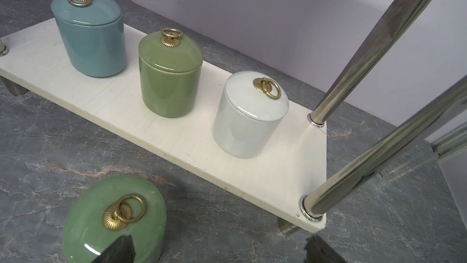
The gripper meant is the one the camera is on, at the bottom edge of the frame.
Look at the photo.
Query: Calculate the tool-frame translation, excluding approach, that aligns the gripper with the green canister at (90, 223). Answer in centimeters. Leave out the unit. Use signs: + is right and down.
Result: (-10.1, 4.2)
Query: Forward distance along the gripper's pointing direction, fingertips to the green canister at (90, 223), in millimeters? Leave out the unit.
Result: 50
